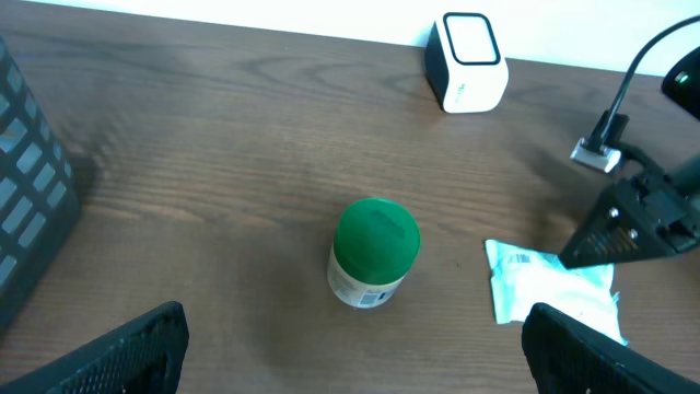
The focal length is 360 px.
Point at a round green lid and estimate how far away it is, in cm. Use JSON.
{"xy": [377, 234], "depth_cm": 27.0}
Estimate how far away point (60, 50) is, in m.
0.46
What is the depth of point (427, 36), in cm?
57.3
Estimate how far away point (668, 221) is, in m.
0.27
